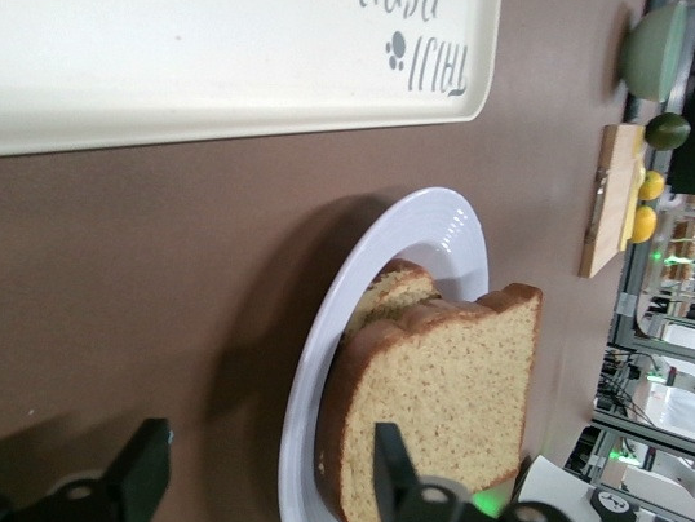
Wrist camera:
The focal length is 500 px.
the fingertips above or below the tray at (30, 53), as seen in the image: Below.
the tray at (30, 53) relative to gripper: Left by 6.1 centimeters; up by 12.2 centimeters; back by 2.4 centimeters.
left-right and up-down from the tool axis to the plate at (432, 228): Right by 8.0 centimeters; up by 7.6 centimeters.
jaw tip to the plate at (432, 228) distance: 15.8 centimeters.
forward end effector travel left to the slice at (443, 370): 7.2 centimeters.
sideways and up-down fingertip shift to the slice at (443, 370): Right by 7.7 centimeters; up by 1.0 centimeters.
